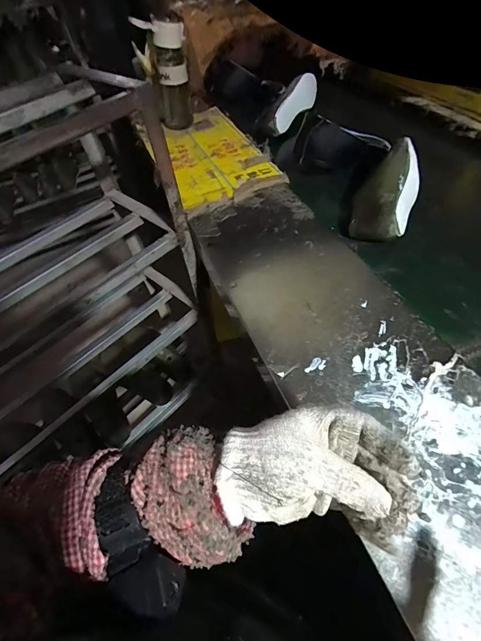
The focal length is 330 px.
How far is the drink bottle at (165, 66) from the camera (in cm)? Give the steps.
Edges: (156, 18), (168, 127)
True size across the line of sight ≈ 27.3 cm
Size in pixels = √((168 − 156)² + (127 − 18)²) = 110 px
Distance from the camera = focal length × true size ÷ size in pixels = 330 × 27.3 ÷ 110 = 81.9 cm
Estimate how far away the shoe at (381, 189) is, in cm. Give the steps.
Edges: (406, 136), (369, 241)
True size across the line of sight ≈ 19.7 cm
Size in pixels = √((406 − 369)² + (241 − 136)²) = 111 px
Distance from the camera = focal length × true size ÷ size in pixels = 330 × 19.7 ÷ 111 = 58.6 cm
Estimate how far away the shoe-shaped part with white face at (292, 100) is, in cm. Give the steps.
Edges: (268, 127), (316, 79)
True size across the line of sight ≈ 17.7 cm
Size in pixels = √((316 − 268)² + (127 − 79)²) = 68 px
Distance from the camera = focal length × true size ÷ size in pixels = 330 × 17.7 ÷ 68 = 85.9 cm
